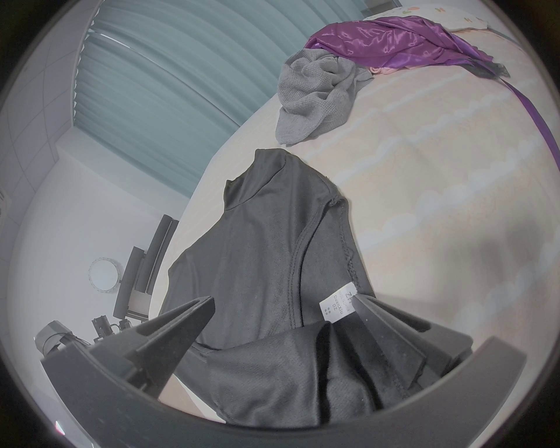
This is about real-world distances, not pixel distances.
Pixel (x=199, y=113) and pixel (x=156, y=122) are 656 millimeters apart.
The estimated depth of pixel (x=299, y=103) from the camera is 198 millimeters.
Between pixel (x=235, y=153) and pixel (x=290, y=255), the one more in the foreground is pixel (x=290, y=255).
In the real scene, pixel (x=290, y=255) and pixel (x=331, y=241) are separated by 44 millimeters, point to point.
